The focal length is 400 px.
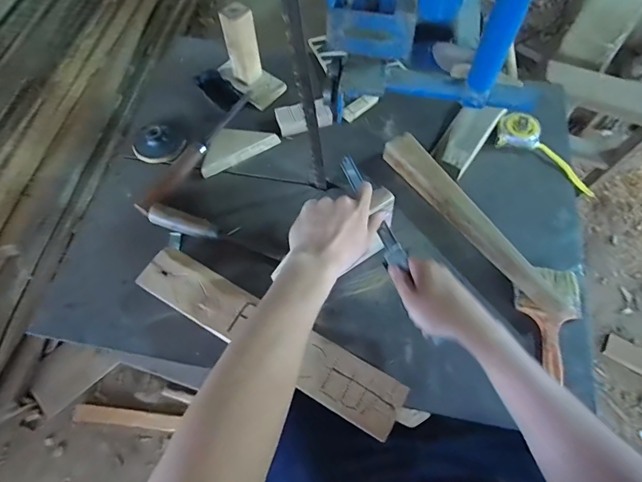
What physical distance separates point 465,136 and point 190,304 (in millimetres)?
527

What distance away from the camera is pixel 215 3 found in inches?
79.90

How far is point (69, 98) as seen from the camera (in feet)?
4.47

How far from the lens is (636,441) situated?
1159 millimetres

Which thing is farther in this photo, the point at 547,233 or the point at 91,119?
the point at 91,119

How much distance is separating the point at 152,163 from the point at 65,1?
3.754 ft

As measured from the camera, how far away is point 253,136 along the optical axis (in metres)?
0.70

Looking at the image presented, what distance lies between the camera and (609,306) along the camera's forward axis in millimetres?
1321

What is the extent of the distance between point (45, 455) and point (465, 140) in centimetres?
136.4

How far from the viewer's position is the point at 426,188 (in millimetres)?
630

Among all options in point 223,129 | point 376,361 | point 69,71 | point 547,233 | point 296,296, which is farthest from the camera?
point 69,71

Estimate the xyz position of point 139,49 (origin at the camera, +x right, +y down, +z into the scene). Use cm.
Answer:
(-73.3, -77.5, 161.6)

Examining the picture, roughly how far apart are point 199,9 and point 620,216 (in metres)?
2.13

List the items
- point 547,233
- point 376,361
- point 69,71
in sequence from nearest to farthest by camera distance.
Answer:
point 376,361 < point 547,233 < point 69,71

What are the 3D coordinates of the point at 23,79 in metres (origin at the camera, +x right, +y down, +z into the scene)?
(-0.936, -0.506, 1.262)

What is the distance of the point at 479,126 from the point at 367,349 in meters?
0.44

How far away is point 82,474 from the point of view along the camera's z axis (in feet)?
3.66

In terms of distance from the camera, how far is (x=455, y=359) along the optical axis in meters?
0.53

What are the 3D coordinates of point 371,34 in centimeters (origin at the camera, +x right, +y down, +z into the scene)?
(5.6, -22.8, 43.8)

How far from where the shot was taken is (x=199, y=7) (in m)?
2.02

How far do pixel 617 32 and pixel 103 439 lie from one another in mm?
1877

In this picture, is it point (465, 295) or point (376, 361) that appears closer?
point (465, 295)

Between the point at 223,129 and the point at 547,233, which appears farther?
the point at 223,129
